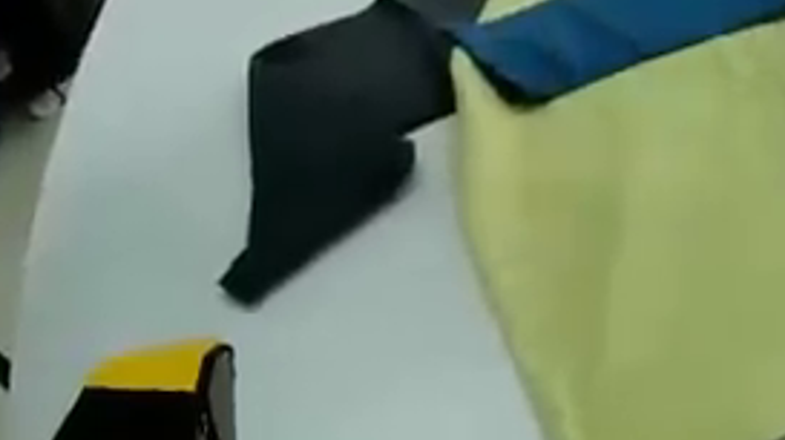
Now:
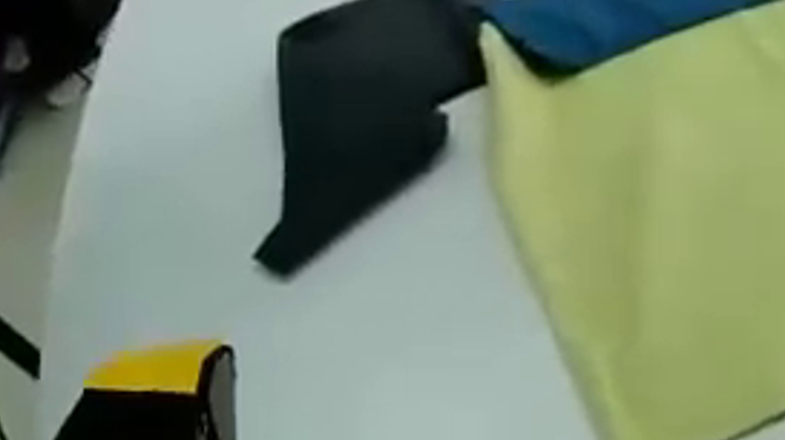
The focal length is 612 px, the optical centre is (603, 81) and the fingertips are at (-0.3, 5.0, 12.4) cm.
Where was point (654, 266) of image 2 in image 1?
[622, 300]
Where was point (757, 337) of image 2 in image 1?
[729, 372]
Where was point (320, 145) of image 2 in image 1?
[289, 169]
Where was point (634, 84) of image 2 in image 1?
[606, 113]
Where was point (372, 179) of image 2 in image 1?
[338, 208]
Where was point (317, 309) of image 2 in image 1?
[285, 337]
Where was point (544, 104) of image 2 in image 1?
[514, 134]
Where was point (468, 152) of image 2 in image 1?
[435, 182]
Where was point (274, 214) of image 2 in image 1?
[241, 239]
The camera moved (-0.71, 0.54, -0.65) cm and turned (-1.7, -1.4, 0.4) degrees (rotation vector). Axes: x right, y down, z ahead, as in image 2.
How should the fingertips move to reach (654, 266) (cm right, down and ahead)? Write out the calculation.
Same point in image 1: (622, 300)
Lens distortion: small
With the camera's turn undone = (622, 300) rotated by (1.7, 1.4, -0.4) degrees = (638, 280)
Disparity in x = 638 − 654 = -16 px
Pixels from centre = 638 − 603 = 35 px
Depth = (focal length × move right − pixels from centre × move ahead) ÷ disparity = (612 × (-0.71) − 35 × (-0.65)) ÷ (-16) = (-434.52 − (-22.75)) ÷ (-16) = -411.77 ÷ (-16) = 25.7 cm
Right of the camera ≈ 2.2 cm
Down from the camera ≈ 8.1 cm
From the fingertips = (right, down, depth) − fingertips = (2.2, 8.1, 25.7) − (-0.3, 5.0, 12.4) = (2.5, 3.1, 13.3) cm
Would the fingertips close on that exact spot? no
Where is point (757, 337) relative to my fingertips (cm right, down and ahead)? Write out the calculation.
Same point in image 1: (729, 372)
Lens distortion: too large to triangulate
Depth ≈ 23.1 cm
Right of the camera ≈ 6.4 cm
Down from the camera ≈ 10.6 cm
From the fingertips = (right, down, depth) − fingertips = (6.4, 10.6, 23.1) − (-0.3, 5.0, 12.4) = (6.7, 5.6, 10.7) cm
Would the fingertips close on that exact spot? no
